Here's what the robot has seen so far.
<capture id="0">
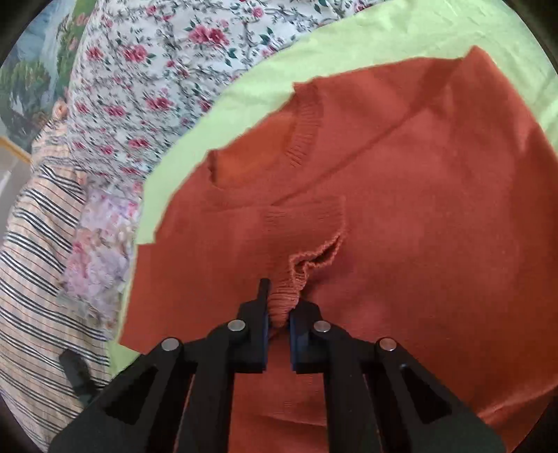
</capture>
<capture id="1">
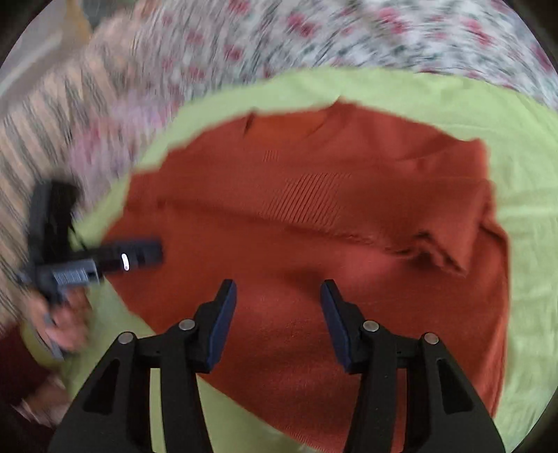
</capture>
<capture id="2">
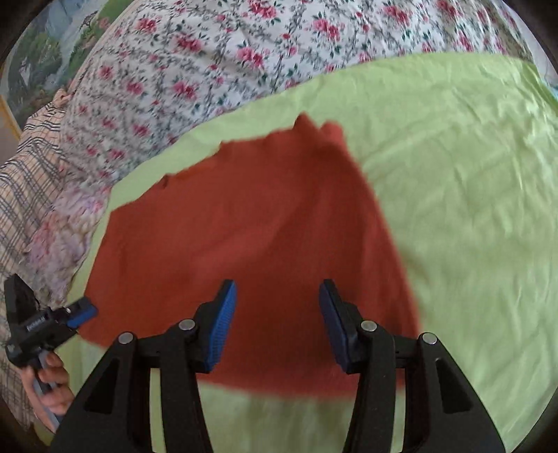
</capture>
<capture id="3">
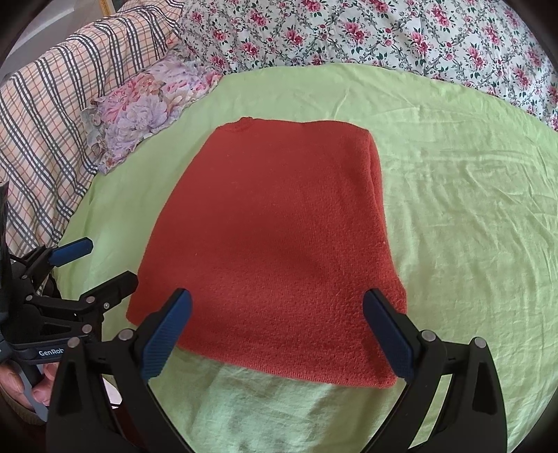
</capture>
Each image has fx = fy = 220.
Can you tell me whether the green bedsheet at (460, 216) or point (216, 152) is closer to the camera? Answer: the green bedsheet at (460, 216)
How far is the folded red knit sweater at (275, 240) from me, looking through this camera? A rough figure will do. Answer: 18 centimetres
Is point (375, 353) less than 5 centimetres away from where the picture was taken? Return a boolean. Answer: false
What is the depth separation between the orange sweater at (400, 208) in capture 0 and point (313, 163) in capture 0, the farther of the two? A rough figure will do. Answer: 5 centimetres
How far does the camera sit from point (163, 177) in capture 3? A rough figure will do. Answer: 34 centimetres
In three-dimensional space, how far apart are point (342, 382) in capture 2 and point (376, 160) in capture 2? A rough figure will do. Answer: 19 centimetres
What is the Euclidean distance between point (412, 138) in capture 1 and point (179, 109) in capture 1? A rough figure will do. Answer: 53 centimetres
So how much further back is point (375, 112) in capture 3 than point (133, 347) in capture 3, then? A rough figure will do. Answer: 24 centimetres
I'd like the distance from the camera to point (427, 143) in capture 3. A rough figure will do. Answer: 25 centimetres
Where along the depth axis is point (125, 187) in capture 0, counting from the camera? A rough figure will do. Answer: 47 centimetres
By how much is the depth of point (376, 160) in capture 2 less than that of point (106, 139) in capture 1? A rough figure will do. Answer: 23 centimetres
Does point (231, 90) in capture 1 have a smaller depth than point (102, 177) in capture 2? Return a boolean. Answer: true
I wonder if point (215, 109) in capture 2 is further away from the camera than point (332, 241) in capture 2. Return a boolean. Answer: true
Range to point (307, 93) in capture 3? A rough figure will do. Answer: 37 centimetres
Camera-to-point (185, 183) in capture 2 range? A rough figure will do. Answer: 30 centimetres
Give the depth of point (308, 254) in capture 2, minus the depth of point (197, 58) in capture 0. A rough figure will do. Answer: -6 centimetres
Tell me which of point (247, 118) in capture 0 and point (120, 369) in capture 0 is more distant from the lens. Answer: point (120, 369) in capture 0
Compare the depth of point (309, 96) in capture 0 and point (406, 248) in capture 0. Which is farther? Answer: point (309, 96) in capture 0
